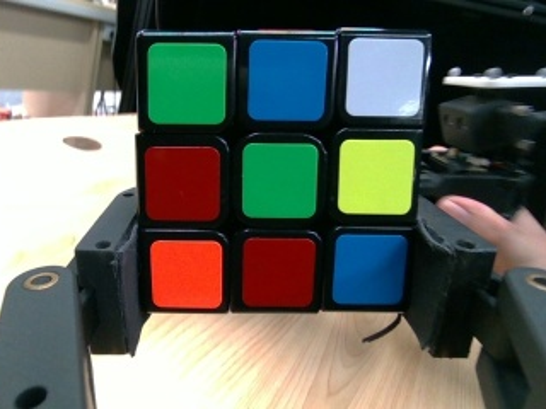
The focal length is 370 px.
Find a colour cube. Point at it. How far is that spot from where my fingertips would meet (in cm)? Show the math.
Where the fingertips would meet: at (258, 228), depth ≈ 11.4 cm
Colour cube: at (280, 111), depth ≈ 7.6 cm
Forward = object depth - fingertip depth = 7.6 - 11.4 = -3.8 cm
Right of the fingertips ≈ 0.2 cm
Down from the fingertips ≈ -2.7 cm
Distance = sqrt(forward^2 + right^2 + down^2) = sqrt((-3.8)^2 + 0.2^2 + (-2.7)^2) = 4.7 cm
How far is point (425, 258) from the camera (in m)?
0.076
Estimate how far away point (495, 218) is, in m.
0.209
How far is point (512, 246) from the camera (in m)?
0.209
